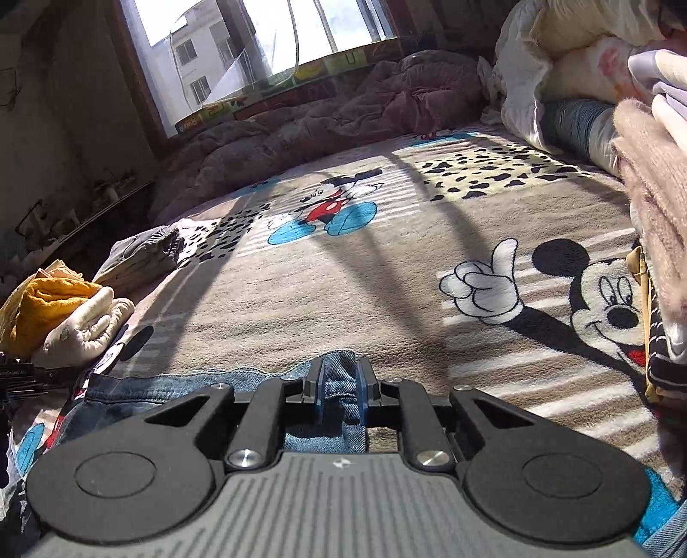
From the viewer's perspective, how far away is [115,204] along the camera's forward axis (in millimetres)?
1366

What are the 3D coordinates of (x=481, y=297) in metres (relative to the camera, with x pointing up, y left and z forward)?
(-0.006, -0.117, 0.248)

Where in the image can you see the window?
(257,34)

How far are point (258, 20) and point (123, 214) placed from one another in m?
1.318

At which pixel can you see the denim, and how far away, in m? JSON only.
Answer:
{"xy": [171, 386], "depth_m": 0.260}

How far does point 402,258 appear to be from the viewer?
337 millimetres

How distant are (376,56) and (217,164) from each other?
2.843 ft

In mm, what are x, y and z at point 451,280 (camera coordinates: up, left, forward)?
(8, -101, 280)

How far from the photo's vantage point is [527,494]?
4.2 cm

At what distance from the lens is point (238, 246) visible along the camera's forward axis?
0.561 meters

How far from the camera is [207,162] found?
4.113 feet

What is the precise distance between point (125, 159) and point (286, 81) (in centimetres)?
115.0

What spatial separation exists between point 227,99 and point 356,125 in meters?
0.749

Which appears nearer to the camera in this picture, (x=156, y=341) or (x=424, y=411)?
(x=424, y=411)

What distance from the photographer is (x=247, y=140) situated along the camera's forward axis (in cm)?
124.7

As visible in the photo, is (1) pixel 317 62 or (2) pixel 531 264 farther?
(1) pixel 317 62

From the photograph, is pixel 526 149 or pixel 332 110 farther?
pixel 332 110

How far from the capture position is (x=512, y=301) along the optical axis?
0.230 metres

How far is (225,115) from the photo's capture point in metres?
1.373
